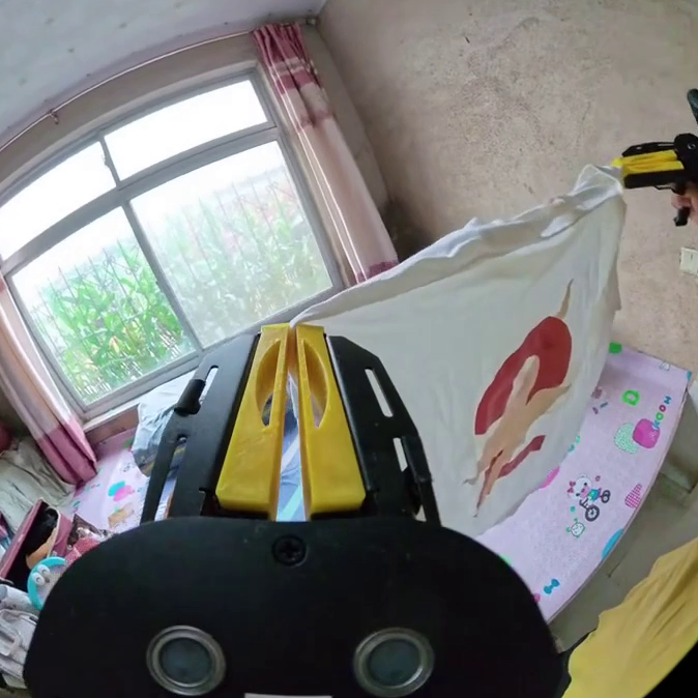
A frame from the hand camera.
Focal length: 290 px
From where this photo was taken, how far away is the surface at (83, 343)? No need to be exact. -> 1.8 m.
Guess how far the surface at (348, 170) is from the lens. No need to be exact. -> 2.0 m.
Taking the surface at (134, 143) as the reference, how far behind it is the surface at (160, 383) in depth? No need to be exact. -> 0.7 m.
Depth of the surface at (150, 232) from the viewer? No need to be exact. -> 1.8 m.
